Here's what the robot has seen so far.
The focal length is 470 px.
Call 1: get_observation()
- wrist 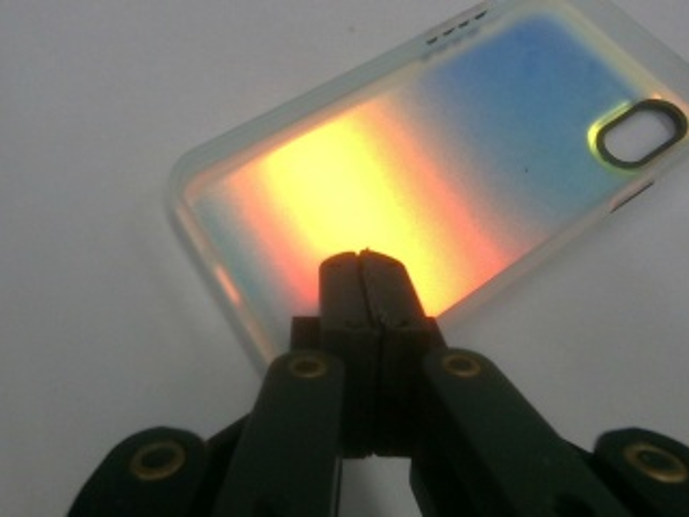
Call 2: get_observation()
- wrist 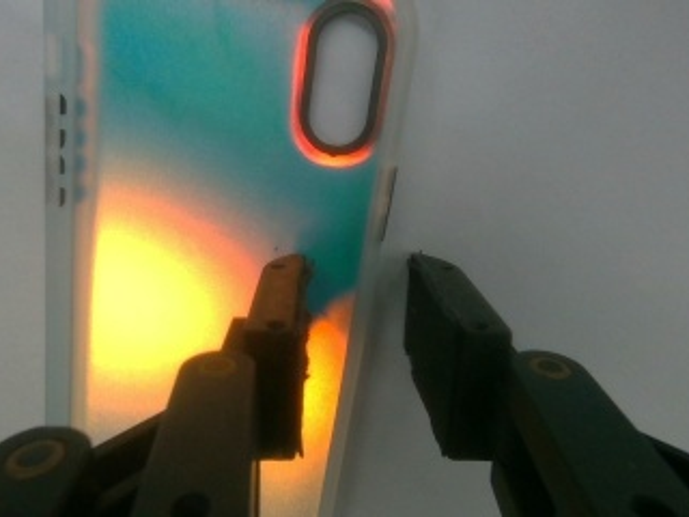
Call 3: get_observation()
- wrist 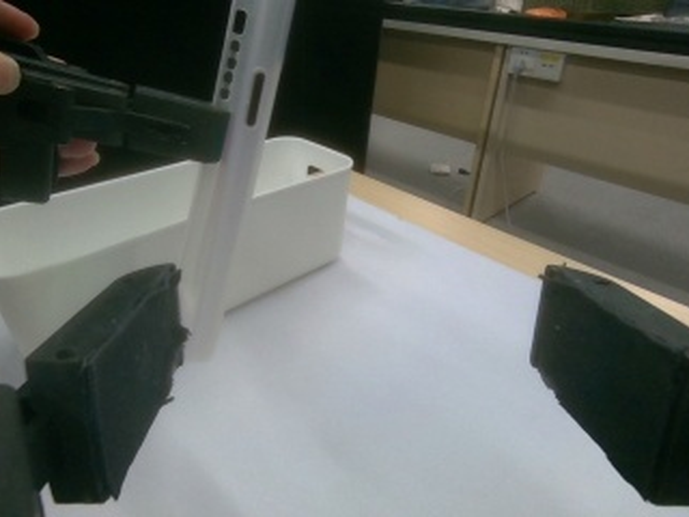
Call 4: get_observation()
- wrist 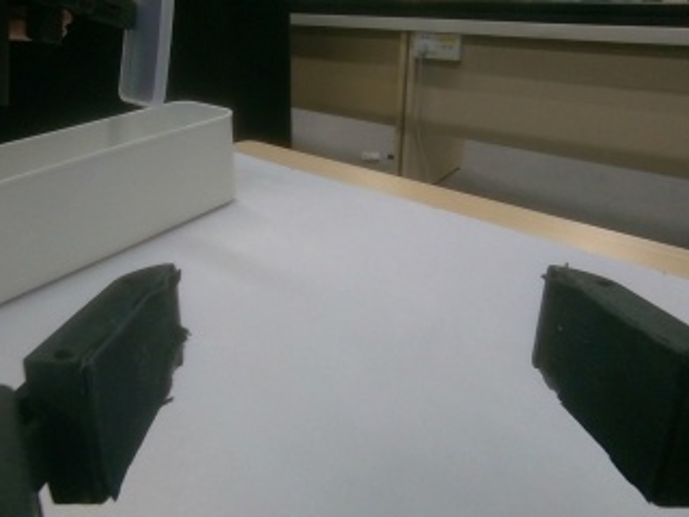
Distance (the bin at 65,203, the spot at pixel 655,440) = 39 centimetres.
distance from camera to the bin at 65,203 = 35 centimetres.
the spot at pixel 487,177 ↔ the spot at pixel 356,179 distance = 179 centimetres.
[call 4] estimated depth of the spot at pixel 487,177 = 223 centimetres.
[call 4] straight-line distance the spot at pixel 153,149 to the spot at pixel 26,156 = 11 centimetres.
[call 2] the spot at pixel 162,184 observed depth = 11 centimetres.
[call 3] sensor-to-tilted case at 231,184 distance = 15 centimetres.
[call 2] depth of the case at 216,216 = 11 centimetres.
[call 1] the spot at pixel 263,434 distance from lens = 5 centimetres.
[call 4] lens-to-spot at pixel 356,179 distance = 58 centimetres.
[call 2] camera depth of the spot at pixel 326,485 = 12 centimetres.
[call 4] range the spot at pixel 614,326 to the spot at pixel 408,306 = 26 centimetres.
